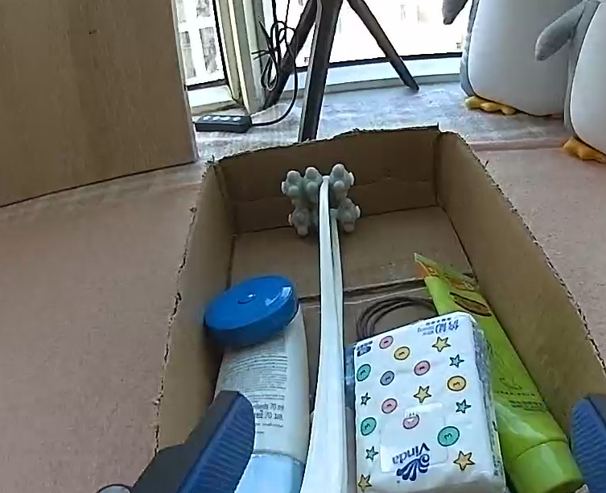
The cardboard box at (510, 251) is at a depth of 9.7 inches.
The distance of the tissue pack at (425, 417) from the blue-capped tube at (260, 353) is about 3.6 inches.
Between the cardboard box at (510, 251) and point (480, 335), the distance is 2.8 inches.
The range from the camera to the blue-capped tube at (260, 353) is 9.3 inches.
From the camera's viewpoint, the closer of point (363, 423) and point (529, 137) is point (363, 423).
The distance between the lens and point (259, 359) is 9.1 inches.
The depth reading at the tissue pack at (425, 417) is 6.8 inches.
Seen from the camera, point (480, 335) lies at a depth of 7.7 inches.
